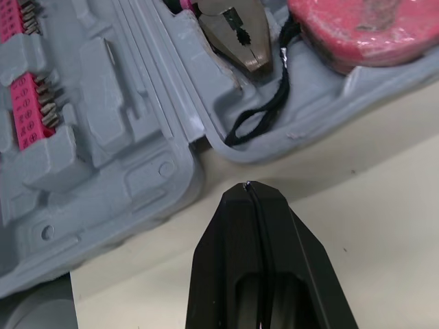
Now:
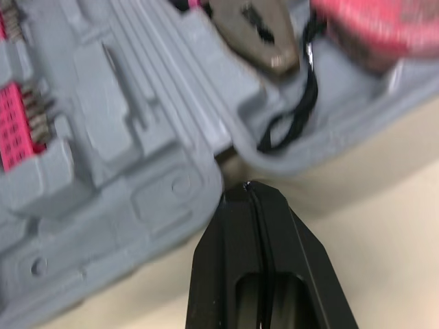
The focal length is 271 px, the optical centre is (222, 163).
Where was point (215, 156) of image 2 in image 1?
moved
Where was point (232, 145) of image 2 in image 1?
moved
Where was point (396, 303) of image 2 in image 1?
out of view
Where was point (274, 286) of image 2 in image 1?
on the gripper
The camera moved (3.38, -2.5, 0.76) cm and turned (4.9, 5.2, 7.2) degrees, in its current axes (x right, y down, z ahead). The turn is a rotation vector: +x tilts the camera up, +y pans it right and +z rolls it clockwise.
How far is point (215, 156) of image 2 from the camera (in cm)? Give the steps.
Same point in image 1: it moved, so can't triangulate
Depth by eye ≈ 9.6 cm
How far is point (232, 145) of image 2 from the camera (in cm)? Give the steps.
Same point in image 1: it moved, so can't triangulate
Depth by eye ≈ 9.3 cm
